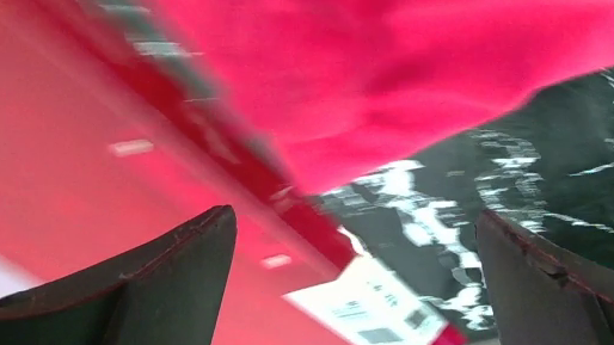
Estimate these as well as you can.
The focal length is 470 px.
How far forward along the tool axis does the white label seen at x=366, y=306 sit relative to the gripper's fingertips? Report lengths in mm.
18

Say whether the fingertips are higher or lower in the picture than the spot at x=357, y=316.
higher

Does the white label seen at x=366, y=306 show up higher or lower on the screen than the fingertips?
lower

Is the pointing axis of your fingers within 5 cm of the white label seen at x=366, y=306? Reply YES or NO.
NO

